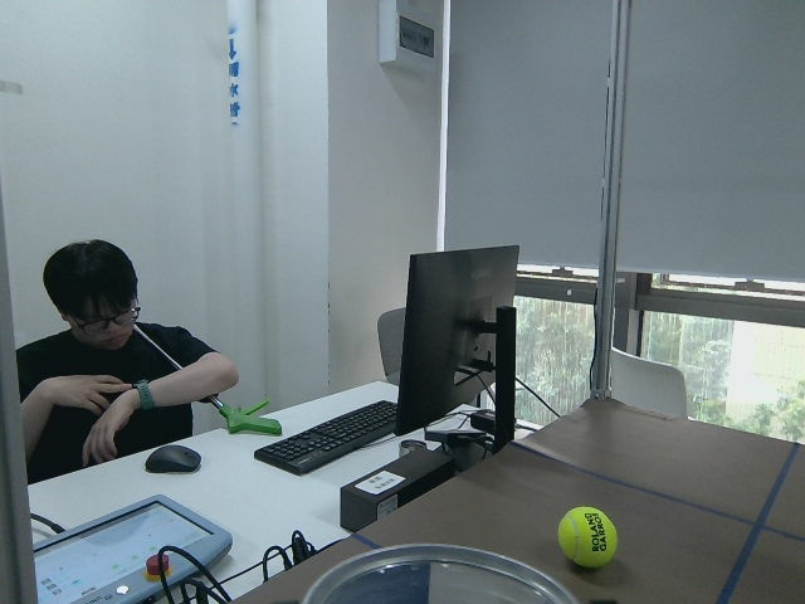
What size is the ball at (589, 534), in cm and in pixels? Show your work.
Actual size ≈ 6.5 cm
Edges: (568, 557), (607, 517)
Size in pixels = sqrt((607 - 568)^2 + (557 - 517)^2) = 56 px
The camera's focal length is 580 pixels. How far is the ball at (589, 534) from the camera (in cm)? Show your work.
Distance from the camera = focal length * actual size / size in pixels = 580 * 6.5 / 56 = 67.3 cm
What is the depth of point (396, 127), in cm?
267.0
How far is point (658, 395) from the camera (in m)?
1.957
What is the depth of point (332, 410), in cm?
153.6
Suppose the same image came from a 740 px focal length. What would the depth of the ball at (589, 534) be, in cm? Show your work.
Distance from the camera = focal length * actual size / size in pixels = 740 * 6.5 / 56 = 85.9 cm
